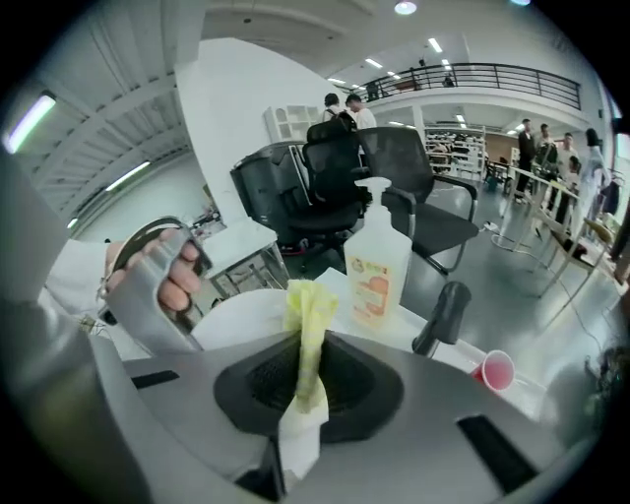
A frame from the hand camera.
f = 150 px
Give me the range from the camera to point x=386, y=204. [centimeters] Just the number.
82.0
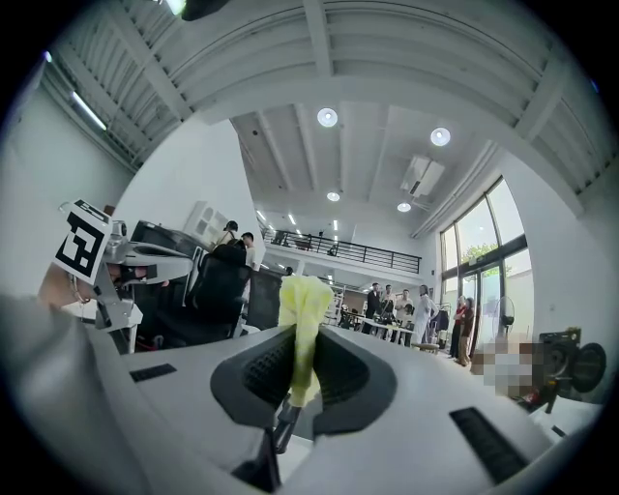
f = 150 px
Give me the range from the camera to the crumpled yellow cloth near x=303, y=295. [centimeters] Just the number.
9.8
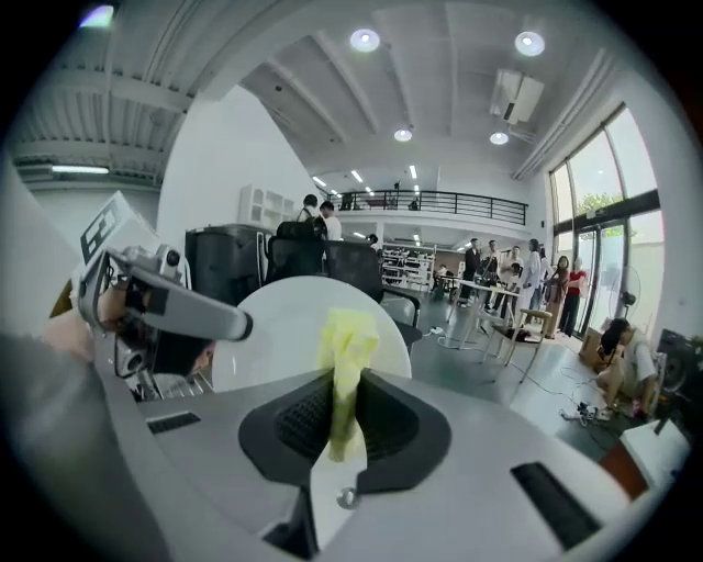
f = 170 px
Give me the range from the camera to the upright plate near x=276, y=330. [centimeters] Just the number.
11.9
